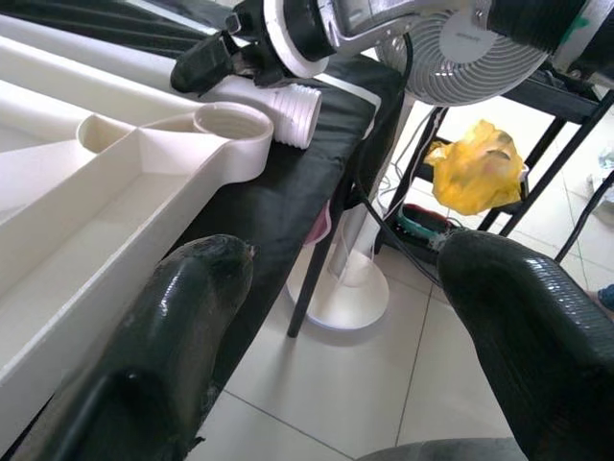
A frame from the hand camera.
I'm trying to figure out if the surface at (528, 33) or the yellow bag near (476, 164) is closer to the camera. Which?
surface at (528, 33)
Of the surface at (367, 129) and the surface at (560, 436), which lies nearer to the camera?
surface at (560, 436)
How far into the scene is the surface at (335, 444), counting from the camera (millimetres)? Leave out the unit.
860
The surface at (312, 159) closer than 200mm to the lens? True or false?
False.
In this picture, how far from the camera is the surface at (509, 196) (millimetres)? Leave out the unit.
1028
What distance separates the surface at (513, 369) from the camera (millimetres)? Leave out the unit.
71
